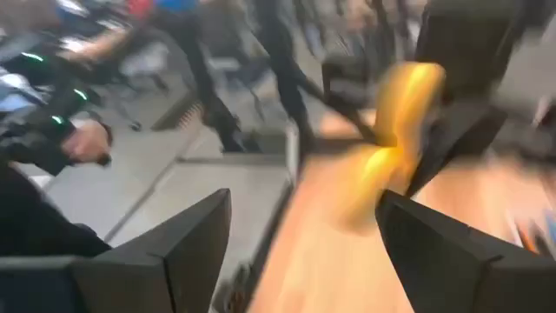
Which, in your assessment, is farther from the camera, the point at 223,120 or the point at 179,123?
the point at 179,123

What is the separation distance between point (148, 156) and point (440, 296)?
9.648 feet

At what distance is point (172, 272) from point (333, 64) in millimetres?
216

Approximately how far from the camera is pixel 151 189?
2282 mm

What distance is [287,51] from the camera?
0.597m

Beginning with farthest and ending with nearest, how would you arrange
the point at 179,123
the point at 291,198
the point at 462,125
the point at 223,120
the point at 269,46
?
1. the point at 179,123
2. the point at 223,120
3. the point at 291,198
4. the point at 269,46
5. the point at 462,125

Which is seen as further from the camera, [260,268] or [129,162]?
[129,162]

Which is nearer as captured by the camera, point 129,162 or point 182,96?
point 129,162

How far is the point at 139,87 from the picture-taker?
417.0 centimetres

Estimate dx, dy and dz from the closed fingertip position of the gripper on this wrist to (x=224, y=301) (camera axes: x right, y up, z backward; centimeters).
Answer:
(-9.2, -21.3, -33.4)

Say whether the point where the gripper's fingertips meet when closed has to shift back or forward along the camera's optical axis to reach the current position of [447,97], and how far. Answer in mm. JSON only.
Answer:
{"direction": "forward", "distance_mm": 96}

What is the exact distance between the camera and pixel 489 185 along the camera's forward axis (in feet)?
1.782

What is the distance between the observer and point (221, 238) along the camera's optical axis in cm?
9.3

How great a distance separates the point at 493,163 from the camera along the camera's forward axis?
0.583 m

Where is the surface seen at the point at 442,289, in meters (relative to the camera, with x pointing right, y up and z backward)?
(0.041, -0.033, -0.069)

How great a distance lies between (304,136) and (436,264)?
67.6 cm

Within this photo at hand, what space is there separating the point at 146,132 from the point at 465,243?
135.02 inches

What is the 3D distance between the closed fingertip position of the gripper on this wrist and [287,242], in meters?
0.486

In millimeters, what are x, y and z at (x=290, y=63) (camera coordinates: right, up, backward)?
(32, 201, -611)

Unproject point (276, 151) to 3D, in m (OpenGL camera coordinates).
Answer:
(0.002, 0.010, -0.800)

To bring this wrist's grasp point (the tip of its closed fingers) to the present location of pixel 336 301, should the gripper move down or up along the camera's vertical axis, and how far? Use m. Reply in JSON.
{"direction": "down", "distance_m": 0.217}

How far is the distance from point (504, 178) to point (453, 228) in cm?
62.5

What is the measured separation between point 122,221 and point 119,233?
11.7 centimetres

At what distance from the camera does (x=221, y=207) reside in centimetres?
9.2

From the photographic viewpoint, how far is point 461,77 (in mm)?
198

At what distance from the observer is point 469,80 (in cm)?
19.7

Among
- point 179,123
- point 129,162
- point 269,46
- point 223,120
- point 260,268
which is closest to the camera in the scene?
point 260,268
